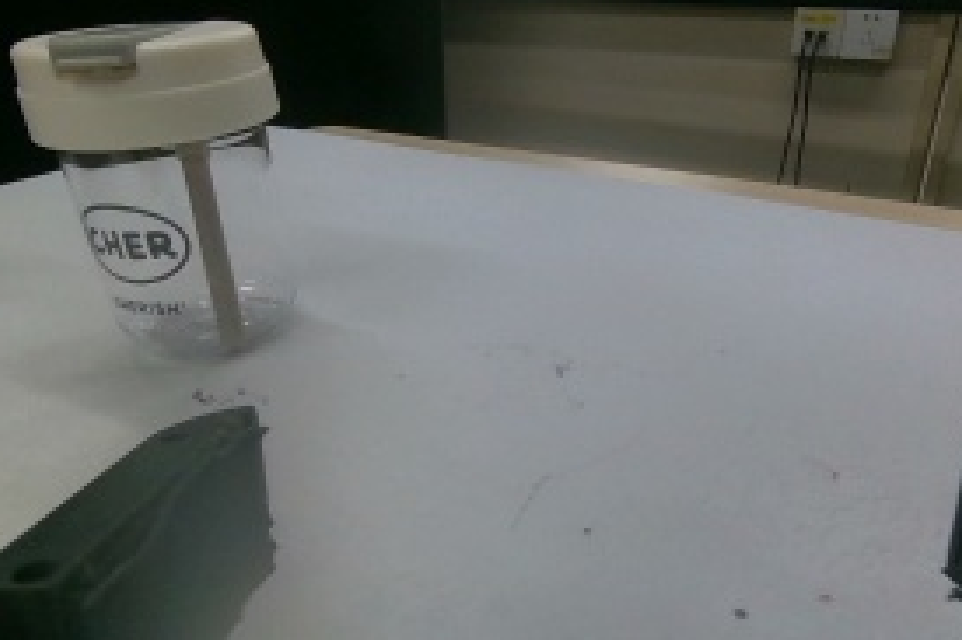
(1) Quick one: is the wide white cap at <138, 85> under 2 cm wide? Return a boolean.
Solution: False
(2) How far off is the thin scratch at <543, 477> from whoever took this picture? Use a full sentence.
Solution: The distance between the camera and the thin scratch at <543, 477> comes out to 23.0 cm.
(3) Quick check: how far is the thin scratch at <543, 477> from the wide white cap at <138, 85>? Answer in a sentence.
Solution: The straight-line distance between the thin scratch at <543, 477> and the wide white cap at <138, 85> is 17.6 cm.
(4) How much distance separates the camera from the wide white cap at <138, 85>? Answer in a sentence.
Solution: Along the camera's viewing axis, the wide white cap at <138, 85> is 23.6 cm out.
